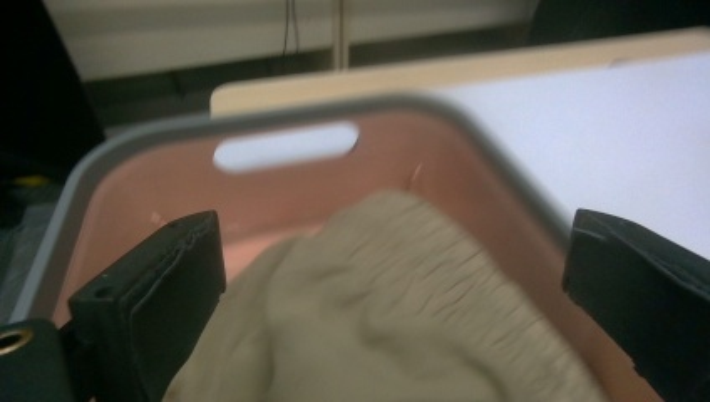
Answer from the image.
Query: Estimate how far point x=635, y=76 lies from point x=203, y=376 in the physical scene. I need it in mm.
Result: Looks like 544 millimetres.
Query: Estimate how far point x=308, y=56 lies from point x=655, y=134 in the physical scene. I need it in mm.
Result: Looks like 1340 millimetres.
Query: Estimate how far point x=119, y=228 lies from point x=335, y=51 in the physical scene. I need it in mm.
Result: Looks like 1438 millimetres.
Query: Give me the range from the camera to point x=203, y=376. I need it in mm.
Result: It's 178 millimetres away.
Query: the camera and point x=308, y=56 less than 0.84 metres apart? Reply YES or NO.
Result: NO
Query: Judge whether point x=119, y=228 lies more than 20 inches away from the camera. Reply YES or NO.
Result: NO
